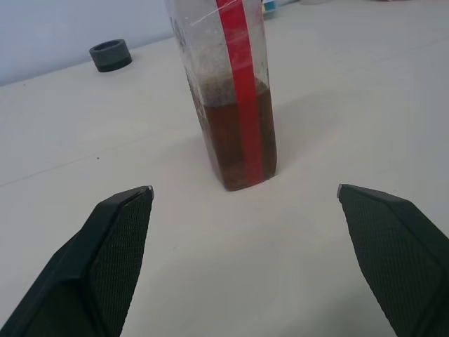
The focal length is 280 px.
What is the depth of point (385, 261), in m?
0.075
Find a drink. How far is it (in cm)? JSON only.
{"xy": [232, 140], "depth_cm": 18.4}
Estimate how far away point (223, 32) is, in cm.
14.6
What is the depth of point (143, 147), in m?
0.284
